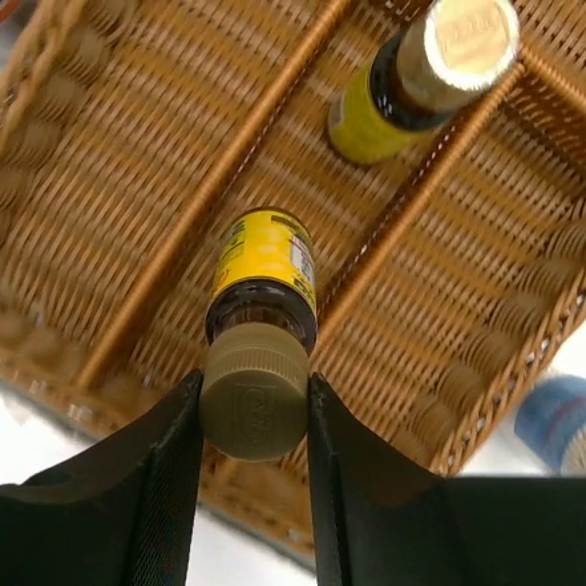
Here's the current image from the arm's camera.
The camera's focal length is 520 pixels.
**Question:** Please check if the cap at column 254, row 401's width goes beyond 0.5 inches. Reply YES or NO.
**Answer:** YES

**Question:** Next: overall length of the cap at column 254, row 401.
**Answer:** Approximately 1.4 inches.

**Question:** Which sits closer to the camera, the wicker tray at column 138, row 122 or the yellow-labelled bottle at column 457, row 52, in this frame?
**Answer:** I'd say the yellow-labelled bottle.

